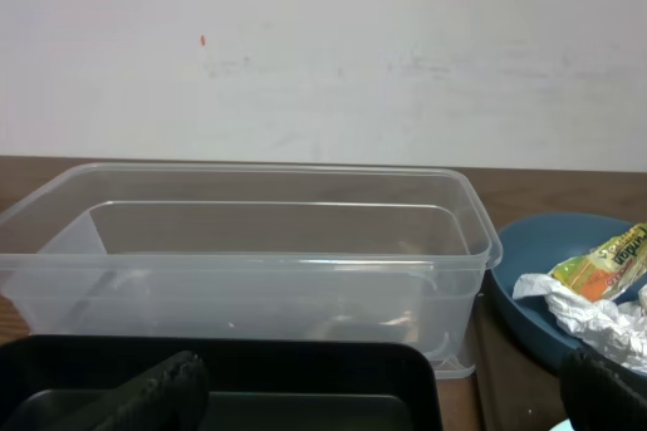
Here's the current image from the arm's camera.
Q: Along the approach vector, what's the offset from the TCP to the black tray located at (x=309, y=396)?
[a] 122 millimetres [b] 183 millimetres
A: a
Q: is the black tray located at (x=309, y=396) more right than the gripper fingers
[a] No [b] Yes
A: a
